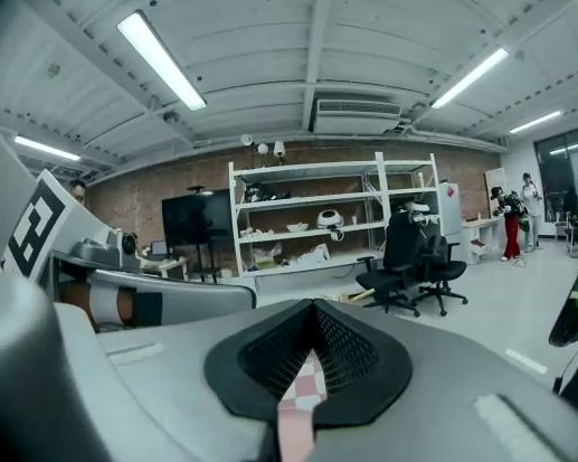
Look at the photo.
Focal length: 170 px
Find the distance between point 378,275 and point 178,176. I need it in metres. 3.41
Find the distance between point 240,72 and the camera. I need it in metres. 1.38
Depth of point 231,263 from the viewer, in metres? 2.72
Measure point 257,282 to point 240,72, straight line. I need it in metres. 2.80
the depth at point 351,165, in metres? 1.92
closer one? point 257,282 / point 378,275 point 378,275
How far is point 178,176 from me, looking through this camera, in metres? 2.66
